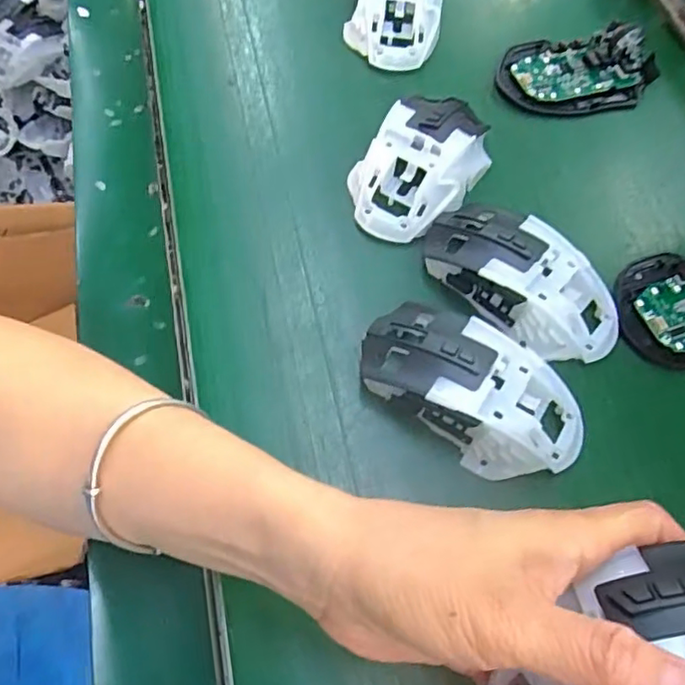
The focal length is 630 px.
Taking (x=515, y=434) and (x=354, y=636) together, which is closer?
(x=354, y=636)

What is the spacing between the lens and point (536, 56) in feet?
1.447

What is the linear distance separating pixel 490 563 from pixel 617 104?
37.1cm

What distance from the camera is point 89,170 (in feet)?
1.284

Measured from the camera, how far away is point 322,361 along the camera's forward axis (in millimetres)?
338

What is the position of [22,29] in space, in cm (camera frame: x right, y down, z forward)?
(-39.9, -39.0, 78.7)

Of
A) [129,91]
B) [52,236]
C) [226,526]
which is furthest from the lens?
[52,236]

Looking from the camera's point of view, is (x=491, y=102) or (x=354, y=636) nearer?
(x=354, y=636)

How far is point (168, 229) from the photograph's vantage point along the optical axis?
38.5 centimetres

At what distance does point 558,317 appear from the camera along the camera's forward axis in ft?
1.061

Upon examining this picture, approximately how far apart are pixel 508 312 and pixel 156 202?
0.708 feet

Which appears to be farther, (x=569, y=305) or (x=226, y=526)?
(x=569, y=305)

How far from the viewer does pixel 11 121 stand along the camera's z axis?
2.626ft

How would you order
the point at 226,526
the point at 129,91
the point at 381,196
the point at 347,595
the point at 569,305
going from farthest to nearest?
the point at 129,91 > the point at 381,196 > the point at 569,305 > the point at 226,526 > the point at 347,595

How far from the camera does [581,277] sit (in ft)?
1.108

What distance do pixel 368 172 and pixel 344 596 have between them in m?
0.250

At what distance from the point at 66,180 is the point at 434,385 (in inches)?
29.37

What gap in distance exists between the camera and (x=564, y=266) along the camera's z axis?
0.336 meters

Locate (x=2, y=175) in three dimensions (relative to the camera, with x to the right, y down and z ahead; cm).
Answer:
(-44.1, -21.6, 81.9)

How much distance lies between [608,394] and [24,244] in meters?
0.723

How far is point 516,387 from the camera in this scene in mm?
303

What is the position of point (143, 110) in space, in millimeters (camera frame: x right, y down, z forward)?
(-129, -151, 411)

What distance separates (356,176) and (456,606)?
271 mm
